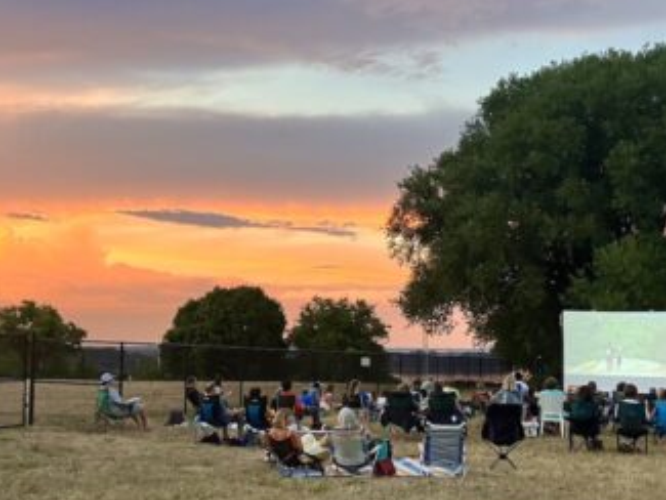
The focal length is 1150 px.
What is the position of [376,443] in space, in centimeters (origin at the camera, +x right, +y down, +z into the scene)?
(58, 261, 1545)

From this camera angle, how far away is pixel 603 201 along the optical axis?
34.0m

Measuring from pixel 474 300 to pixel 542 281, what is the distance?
2.86 m

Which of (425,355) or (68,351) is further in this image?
(425,355)

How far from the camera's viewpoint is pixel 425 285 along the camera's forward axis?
3858 cm

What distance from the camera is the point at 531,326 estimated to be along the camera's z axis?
36520 mm

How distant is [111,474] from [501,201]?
2200 cm

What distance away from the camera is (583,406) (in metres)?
18.5

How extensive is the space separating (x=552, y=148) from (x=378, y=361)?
37.1 feet

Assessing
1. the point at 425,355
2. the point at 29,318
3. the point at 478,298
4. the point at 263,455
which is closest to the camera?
the point at 263,455

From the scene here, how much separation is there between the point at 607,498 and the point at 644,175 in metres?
22.0

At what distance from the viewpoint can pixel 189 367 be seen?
3150 centimetres

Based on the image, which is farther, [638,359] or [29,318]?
[29,318]

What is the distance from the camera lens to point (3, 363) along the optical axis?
99.9ft

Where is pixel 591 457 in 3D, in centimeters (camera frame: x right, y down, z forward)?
(399, 322, 1745)

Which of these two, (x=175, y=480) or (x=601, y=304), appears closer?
(x=175, y=480)

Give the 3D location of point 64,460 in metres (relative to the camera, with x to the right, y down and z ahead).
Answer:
(-3.59, 2.83, 15.75)

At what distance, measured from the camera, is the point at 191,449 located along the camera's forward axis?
59.4 ft

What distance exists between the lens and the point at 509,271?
3555cm

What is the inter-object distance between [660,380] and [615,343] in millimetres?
1287

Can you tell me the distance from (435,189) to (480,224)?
640 centimetres

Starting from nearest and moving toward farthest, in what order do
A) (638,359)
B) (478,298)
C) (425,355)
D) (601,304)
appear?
(638,359), (601,304), (478,298), (425,355)

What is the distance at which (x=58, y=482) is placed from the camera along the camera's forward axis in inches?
522
